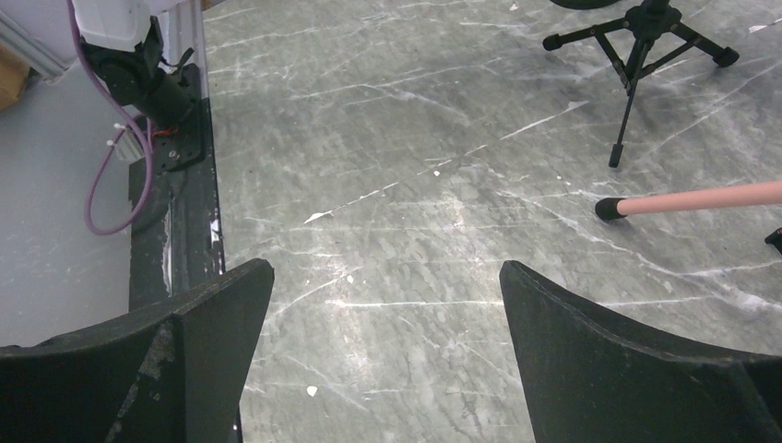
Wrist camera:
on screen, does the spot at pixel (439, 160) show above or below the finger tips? Above.
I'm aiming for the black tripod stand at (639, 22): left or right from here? Right.
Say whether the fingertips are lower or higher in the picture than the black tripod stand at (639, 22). Lower.
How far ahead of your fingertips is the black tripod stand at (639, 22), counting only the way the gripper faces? 27cm.
